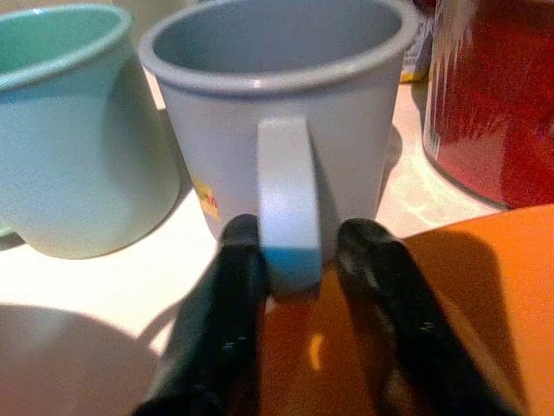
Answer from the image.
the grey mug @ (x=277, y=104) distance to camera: 8.4 centimeters
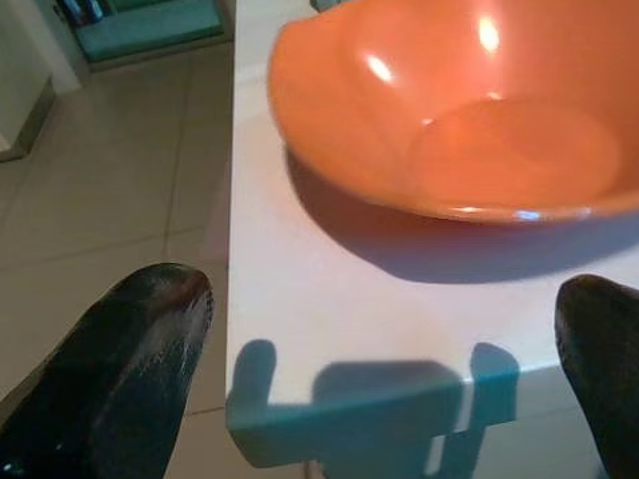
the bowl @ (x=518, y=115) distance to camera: 25.4 centimeters
